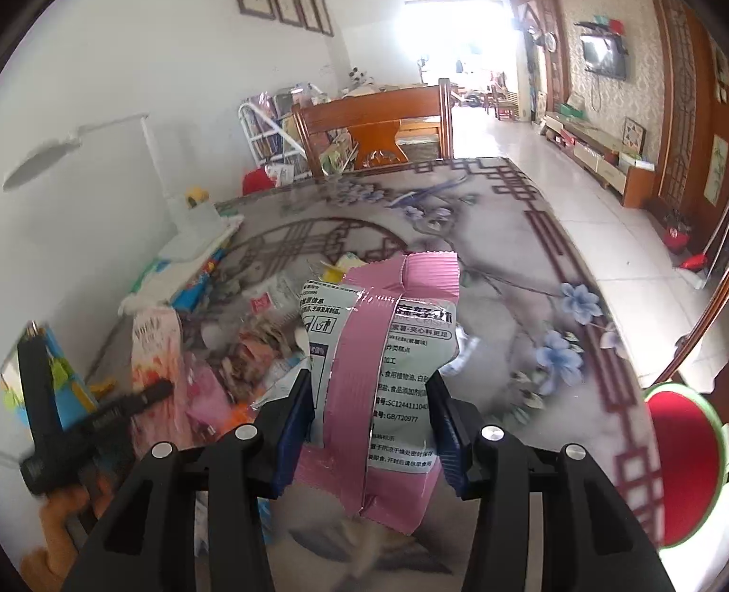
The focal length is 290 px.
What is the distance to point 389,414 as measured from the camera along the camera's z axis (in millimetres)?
94

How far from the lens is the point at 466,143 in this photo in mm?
2951

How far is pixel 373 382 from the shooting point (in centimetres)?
9.7

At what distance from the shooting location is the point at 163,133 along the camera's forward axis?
60.6cm

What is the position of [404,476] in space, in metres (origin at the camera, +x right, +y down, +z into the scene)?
(0.014, 0.064, 0.089)

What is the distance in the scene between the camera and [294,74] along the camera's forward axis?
141.3cm

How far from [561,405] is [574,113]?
3.833 m

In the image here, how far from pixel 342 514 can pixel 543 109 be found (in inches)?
192.28

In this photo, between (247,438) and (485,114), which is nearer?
(247,438)

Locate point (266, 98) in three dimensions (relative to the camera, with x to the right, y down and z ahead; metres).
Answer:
(-0.434, -0.881, 1.028)

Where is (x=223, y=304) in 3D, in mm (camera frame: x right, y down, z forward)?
(-221, 12, 421)

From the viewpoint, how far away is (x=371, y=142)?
2.281 ft

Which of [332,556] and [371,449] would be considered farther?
[332,556]

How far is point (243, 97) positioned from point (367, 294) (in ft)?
4.291

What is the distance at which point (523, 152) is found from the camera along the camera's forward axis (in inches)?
100.03

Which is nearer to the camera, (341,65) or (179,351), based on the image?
(179,351)

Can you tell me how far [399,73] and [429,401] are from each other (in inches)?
153.90

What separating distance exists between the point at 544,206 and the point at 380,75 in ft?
11.432

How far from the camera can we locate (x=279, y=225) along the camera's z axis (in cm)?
57.0

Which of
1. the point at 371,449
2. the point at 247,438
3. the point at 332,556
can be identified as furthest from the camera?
the point at 332,556

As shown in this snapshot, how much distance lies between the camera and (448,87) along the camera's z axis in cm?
55.4

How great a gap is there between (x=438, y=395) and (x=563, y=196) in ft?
8.051

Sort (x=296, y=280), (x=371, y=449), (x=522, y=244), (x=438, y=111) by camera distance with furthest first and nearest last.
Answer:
(x=438, y=111) → (x=522, y=244) → (x=296, y=280) → (x=371, y=449)
